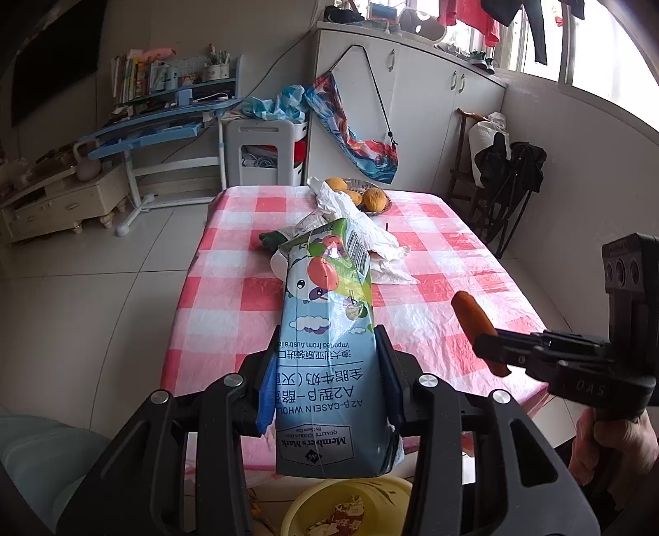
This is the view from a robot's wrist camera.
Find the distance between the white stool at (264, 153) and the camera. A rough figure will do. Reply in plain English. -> By my estimate, the white stool at (264, 153) is 1135 millimeters from the camera.
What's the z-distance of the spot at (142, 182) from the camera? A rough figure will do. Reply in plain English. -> From the viewpoint of this photo, the spot at (142, 182) is 1265 millimeters away.
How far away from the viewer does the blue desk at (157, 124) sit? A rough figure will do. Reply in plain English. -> From the viewpoint of this photo, the blue desk at (157, 124) is 774 millimeters away.
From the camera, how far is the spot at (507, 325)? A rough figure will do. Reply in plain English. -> The estimated depth of the spot at (507, 325) from the camera is 279 millimeters.
